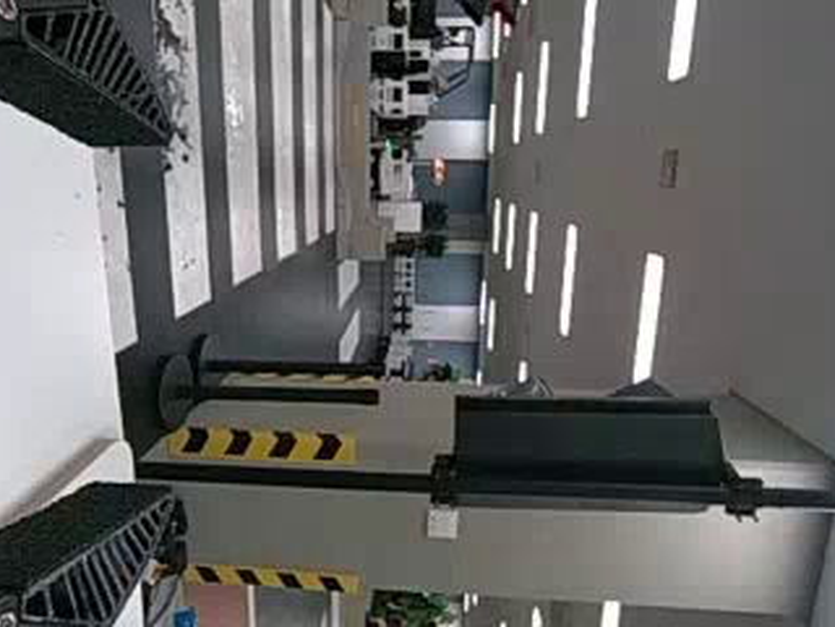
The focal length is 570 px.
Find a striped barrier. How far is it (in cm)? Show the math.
Pixel: (197, 442)
Edge pixels: (168, 441), (353, 449)
Apparent span = √((353 - 168)² + (449 - 441)²) = 185 px
Physical span ≈ 79.1 cm
Depth = focal length × physical span / apparent span = 570 × 79.1 / 185 = 243.7 cm
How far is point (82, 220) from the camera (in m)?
0.545
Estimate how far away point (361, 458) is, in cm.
234.3
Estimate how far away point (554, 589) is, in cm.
238.0
